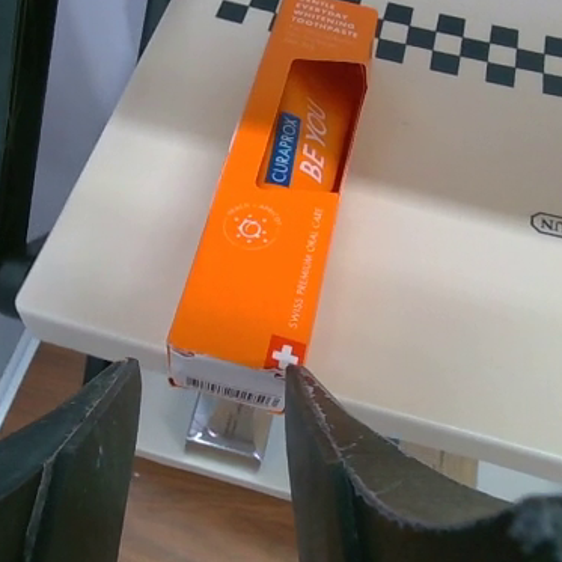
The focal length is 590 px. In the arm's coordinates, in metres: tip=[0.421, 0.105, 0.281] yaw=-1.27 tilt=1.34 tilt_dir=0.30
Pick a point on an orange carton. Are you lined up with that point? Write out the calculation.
Orange carton: pixel (241, 327)
Where the gripper would land if lowered vertically: (215, 513)
Offset right in the picture ~ 0.008 m
Offset up in the picture ~ 0.019 m
Picture right, in the arm's axes = (cos(yaw), sin(yaw)) = (cos(-1.27), sin(-1.27)) = (0.296, -0.955)
Picture up, in the arm's axes = (-sin(yaw), cos(yaw)) = (0.955, 0.296)
Move = offset right * picture right + offset up * picture up = 0.008 * (0.296, -0.955) + 0.019 * (0.955, 0.296) = (0.021, -0.002) m
Goal = tip + move = (0.421, 0.105) + (0.021, -0.002) = (0.442, 0.103) m
Distance to move = sqrt(0.021**2 + (-0.002)**2) = 0.021 m
Lined up (within 0.02 m)? 0.021 >= 0.02, so no
